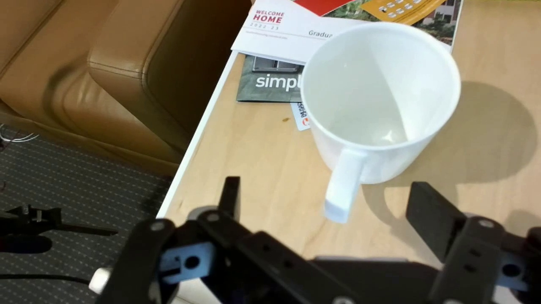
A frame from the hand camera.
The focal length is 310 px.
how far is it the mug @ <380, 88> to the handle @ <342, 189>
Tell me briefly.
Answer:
Best guess: 10.7 cm.
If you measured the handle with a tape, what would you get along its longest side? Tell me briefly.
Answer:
Roughly 4.2 cm.
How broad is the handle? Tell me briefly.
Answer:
About 1.6 cm across.
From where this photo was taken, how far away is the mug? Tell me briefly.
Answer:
23.9 cm from the camera.
